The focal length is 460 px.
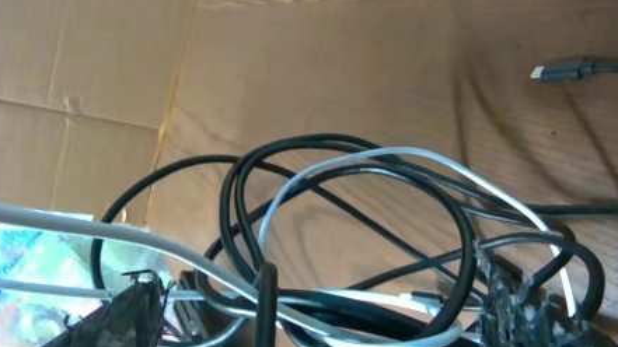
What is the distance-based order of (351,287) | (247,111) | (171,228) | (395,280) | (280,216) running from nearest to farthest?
(395,280) → (351,287) → (280,216) → (247,111) → (171,228)

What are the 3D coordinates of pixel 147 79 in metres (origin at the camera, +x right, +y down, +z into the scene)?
(-0.319, -0.188, 0.894)

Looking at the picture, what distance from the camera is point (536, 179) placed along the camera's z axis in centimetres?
23.8

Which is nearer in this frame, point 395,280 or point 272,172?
point 395,280

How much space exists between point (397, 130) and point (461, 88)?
61 mm

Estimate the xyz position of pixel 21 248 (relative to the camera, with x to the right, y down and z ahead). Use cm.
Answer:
(-56.0, 14.6, 88.9)

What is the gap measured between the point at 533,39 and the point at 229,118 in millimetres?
454

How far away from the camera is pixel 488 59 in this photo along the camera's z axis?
10.77 inches

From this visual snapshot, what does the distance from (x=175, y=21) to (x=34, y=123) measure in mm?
324

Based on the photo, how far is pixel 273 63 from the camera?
21.05 inches

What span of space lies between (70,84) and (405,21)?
0.715 m

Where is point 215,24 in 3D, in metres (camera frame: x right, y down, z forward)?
(-0.157, -0.250, 0.753)

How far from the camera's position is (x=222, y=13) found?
73.2 cm

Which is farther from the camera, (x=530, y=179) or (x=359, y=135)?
(x=359, y=135)

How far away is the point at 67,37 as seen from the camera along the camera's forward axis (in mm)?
810

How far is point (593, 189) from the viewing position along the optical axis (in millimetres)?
213

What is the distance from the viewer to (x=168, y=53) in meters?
0.898

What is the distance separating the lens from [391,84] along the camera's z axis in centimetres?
34.8

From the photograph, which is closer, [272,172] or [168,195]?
[272,172]

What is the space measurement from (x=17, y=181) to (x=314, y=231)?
69.9 centimetres

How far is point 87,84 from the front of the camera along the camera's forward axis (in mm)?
849

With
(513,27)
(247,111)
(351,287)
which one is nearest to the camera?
(513,27)

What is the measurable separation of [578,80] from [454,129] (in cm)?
7.9
